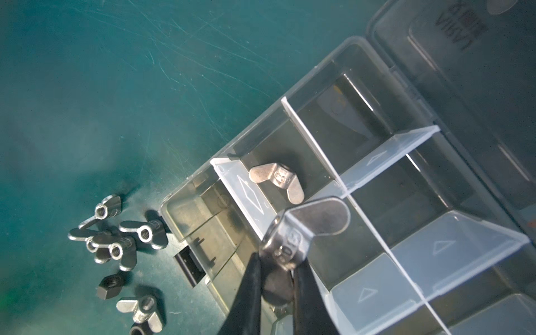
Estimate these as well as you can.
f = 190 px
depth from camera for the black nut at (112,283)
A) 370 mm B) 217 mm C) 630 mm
B
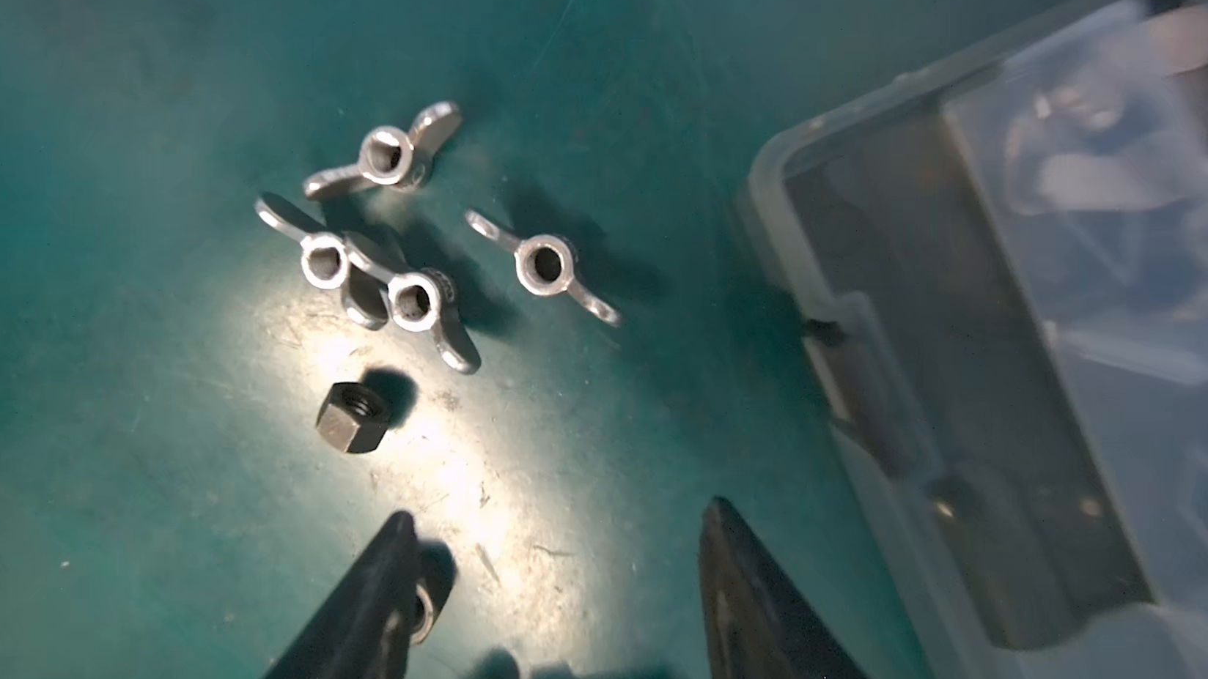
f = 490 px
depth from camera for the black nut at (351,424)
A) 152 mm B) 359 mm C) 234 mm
A
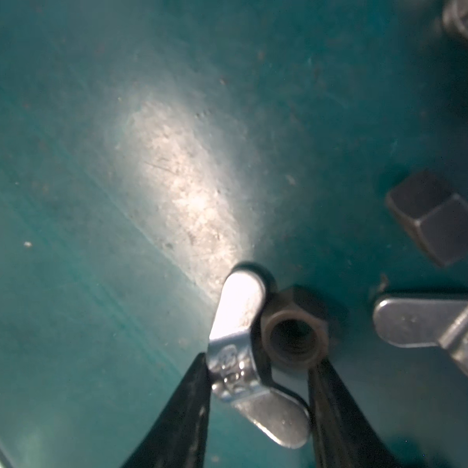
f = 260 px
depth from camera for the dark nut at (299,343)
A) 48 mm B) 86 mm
B
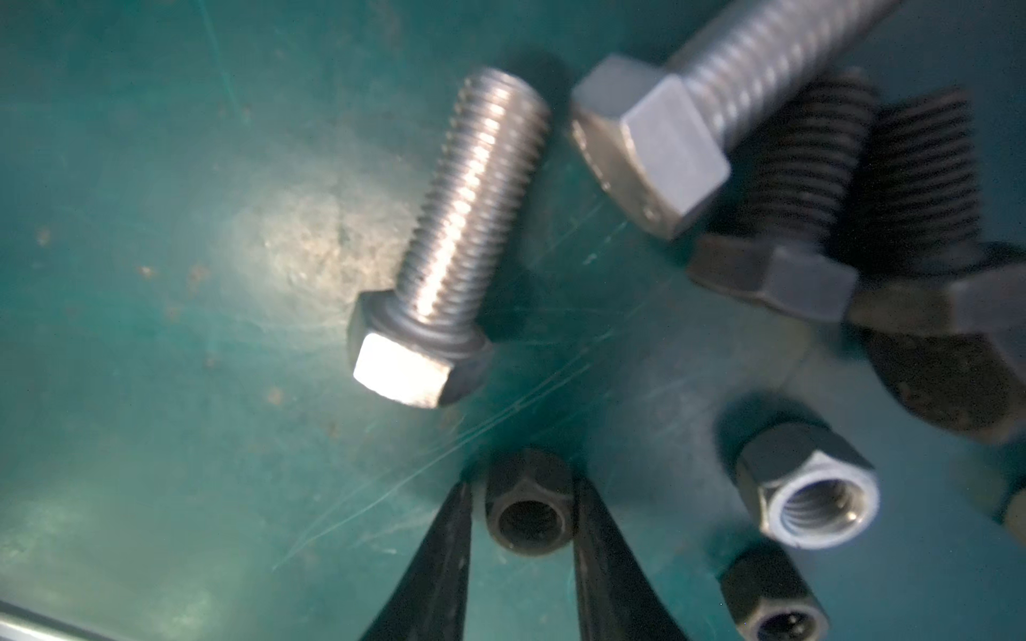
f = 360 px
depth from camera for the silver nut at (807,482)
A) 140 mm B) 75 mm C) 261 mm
B
